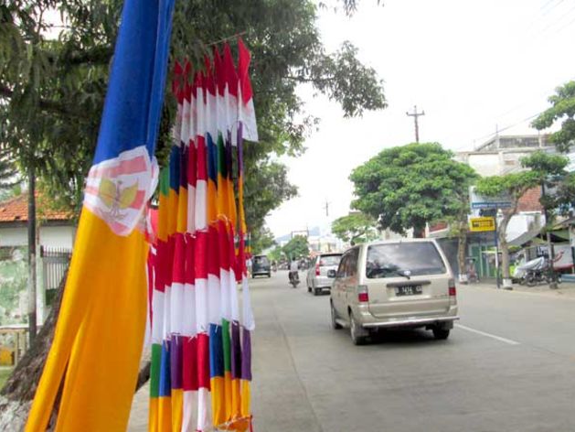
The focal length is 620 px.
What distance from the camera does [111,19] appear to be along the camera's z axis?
411 cm

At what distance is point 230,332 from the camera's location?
396 centimetres

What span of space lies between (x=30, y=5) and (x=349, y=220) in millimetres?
52000

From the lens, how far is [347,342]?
38.8 ft

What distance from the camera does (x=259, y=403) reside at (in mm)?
7310

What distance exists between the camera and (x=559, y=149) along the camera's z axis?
60.8 feet

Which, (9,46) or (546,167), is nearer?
(9,46)

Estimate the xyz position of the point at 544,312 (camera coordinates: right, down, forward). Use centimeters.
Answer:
(655, 246, 1551)

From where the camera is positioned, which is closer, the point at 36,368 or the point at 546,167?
the point at 36,368

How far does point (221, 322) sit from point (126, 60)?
2.08 metres

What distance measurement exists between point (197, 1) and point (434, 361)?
659 cm

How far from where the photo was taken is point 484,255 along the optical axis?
121ft

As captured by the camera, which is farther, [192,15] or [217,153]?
[192,15]

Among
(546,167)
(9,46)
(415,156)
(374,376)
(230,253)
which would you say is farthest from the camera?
(415,156)

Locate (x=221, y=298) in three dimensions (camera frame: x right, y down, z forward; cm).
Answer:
(-42, 53, 394)

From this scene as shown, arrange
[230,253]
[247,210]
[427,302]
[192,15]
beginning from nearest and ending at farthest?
[230,253] < [192,15] < [427,302] < [247,210]

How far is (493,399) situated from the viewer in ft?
21.7

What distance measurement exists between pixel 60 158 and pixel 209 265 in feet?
6.84

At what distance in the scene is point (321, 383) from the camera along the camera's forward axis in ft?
26.8

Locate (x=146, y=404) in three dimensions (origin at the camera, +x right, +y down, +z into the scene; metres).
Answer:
(-1.73, 2.31, 7.64)

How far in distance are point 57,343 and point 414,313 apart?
9.10m

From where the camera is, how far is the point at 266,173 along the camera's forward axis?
2794 centimetres

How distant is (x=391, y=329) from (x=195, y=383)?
9.37 metres
